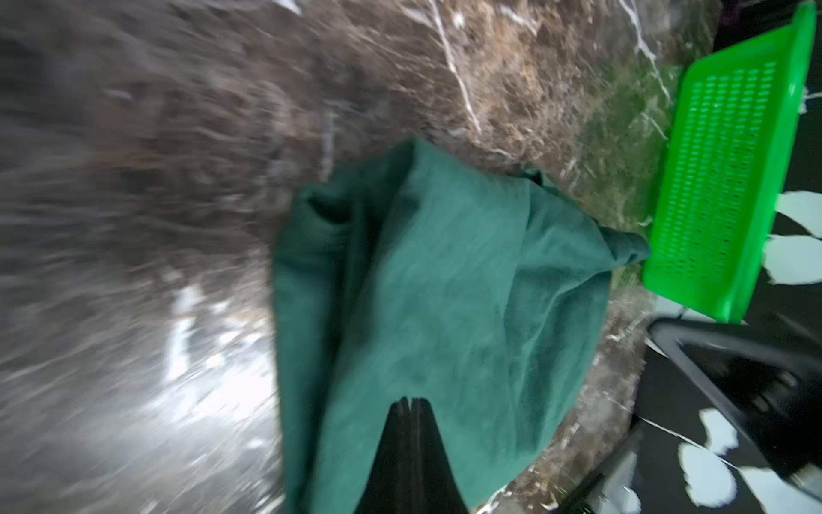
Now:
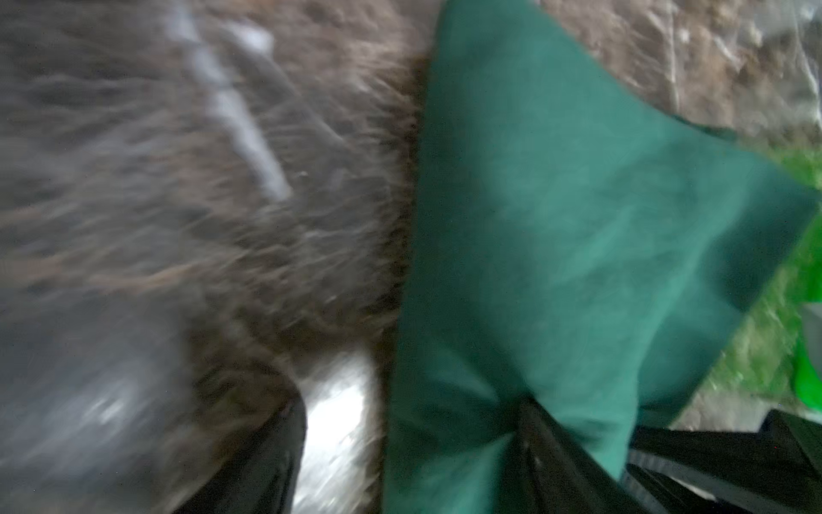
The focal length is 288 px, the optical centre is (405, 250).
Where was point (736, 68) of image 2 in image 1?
[534, 34]
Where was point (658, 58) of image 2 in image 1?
[429, 57]
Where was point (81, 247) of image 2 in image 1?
out of view
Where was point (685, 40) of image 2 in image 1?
[460, 27]
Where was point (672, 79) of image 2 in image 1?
[452, 72]
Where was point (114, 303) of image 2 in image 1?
out of view
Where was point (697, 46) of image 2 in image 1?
[478, 28]
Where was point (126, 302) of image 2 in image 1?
out of view
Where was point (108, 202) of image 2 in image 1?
out of view
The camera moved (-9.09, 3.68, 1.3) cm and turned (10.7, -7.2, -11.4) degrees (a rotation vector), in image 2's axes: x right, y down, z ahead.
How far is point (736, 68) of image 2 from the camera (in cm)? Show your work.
Same point in image 1: (534, 34)
Lens distortion: small, but non-square pixels can throw off triangulation
Depth ≈ 20.3 cm
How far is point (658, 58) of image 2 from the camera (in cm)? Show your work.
Same point in image 1: (429, 57)
Lens distortion: small, but non-square pixels can throw off triangulation
Depth ≈ 16.1 cm
